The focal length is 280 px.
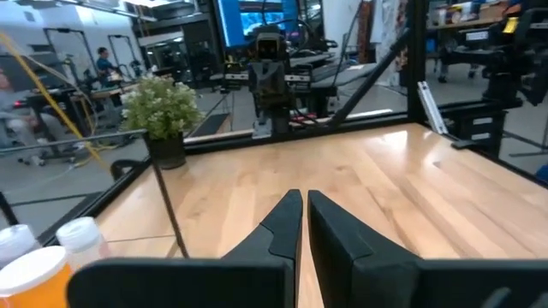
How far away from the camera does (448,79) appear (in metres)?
4.88

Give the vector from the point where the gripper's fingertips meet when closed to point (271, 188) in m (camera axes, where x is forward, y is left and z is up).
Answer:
(0.406, 0.018, -0.039)

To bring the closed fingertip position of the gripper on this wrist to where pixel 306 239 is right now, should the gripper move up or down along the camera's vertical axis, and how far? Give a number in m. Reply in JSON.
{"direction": "down", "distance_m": 0.090}

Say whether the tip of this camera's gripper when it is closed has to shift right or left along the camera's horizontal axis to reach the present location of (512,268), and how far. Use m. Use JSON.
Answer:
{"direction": "right", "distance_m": 0.019}

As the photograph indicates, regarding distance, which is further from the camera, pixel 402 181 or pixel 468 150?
pixel 468 150

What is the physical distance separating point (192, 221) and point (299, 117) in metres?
0.44

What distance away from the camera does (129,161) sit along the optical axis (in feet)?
2.25

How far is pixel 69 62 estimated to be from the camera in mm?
4053

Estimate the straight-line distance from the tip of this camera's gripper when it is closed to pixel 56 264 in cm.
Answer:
22.0

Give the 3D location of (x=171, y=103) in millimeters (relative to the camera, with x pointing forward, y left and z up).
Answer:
(608, 230, 117)

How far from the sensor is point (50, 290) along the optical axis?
21.2 cm

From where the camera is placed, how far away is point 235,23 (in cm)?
123.5

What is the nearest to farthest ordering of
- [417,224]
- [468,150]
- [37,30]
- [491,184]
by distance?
1. [417,224]
2. [491,184]
3. [468,150]
4. [37,30]

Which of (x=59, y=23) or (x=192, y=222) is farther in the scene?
(x=59, y=23)

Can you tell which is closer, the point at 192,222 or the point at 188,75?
the point at 192,222

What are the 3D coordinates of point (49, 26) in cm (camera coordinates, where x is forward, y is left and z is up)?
(395.9, 327.3, 189.0)

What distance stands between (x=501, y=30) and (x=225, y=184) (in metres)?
0.86

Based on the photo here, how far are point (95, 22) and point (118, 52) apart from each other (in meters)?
0.49

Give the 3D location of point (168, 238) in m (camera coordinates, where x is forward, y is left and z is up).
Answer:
(0.335, 0.131, -0.099)

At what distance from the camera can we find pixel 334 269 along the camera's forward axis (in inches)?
2.82

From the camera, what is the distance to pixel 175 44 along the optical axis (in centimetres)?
426.8

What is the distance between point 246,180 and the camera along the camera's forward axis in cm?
56.4

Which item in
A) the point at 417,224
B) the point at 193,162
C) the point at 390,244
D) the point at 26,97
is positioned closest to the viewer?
the point at 390,244

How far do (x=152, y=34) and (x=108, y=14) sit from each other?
0.76m

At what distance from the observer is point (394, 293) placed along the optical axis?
0.04 m

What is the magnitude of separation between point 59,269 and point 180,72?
4.63 meters

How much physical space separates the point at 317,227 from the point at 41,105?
15.852 feet
